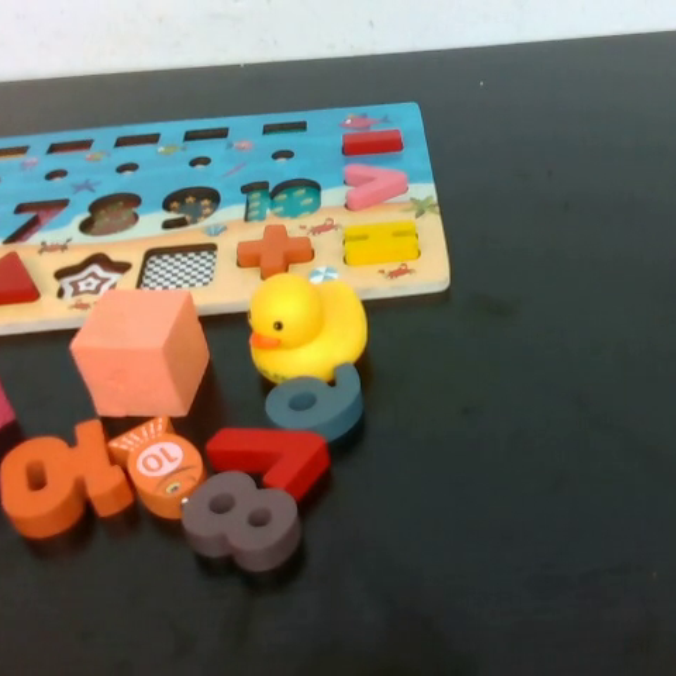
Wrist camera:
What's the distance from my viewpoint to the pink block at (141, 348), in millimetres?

282 millimetres

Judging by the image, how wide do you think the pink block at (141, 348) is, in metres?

0.048 metres

